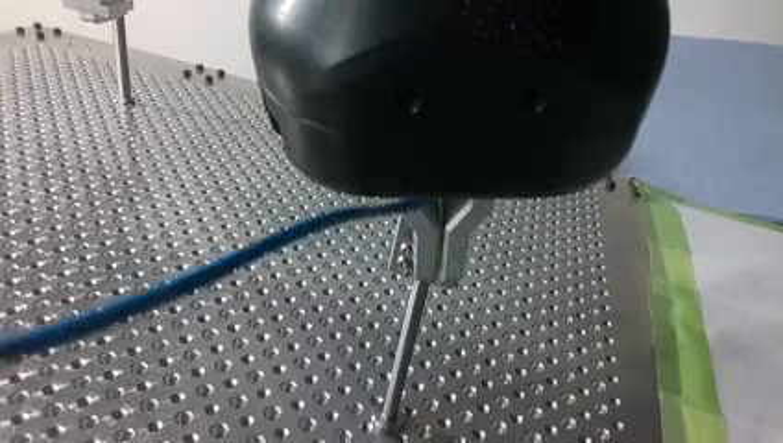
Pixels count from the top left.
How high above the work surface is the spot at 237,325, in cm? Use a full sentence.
Measured up from the work surface, the spot at 237,325 is at 0.0 centimetres.
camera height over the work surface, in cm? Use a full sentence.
The lens's height over the work surface is 25.0 centimetres.
